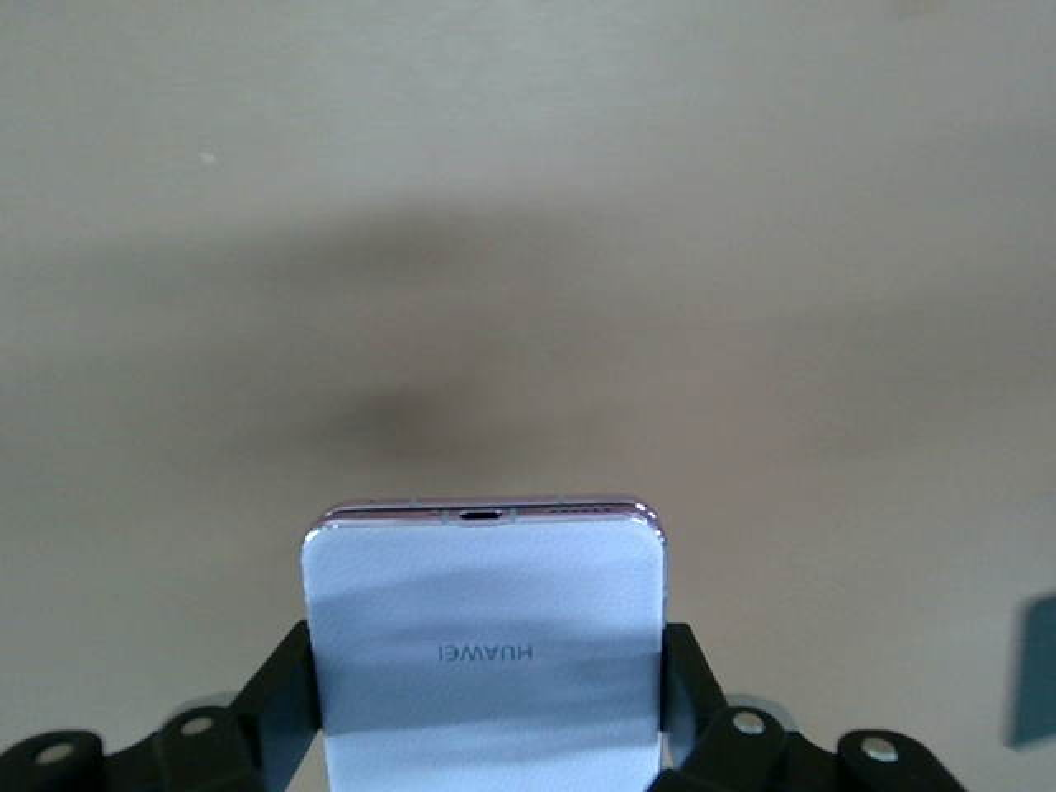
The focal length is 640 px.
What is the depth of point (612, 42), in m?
0.277
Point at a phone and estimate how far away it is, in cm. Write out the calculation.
Location: (489, 631)
Endpoints: (312, 644), (660, 644)
Size in pixels = 660 - 312 = 348 px
Real size ≈ 7.2 cm
Depth = focal length × real size / size in pixels = 640 × 7.2 / 348 = 13.2 cm
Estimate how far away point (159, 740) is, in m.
0.105
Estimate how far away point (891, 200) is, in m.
0.323
